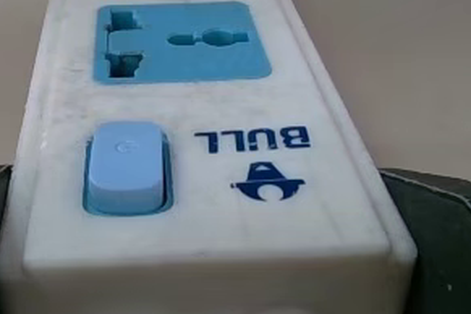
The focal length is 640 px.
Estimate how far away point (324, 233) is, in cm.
8.1
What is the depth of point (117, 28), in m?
0.13
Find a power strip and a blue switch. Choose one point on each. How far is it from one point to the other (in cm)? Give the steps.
Power strip: at (201, 217), depth: about 8.4 cm
Blue switch: at (128, 180), depth: about 8.5 cm
Offset in the image plane: about 1.1 cm
Depth offset = 8.5 - 8.4 = 0.1 cm
Total distance = sqrt(offset in the image plane^2 + depth offset^2) = sqrt(1.1^2 + 0.1^2) = 1.1 cm
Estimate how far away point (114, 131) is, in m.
0.09
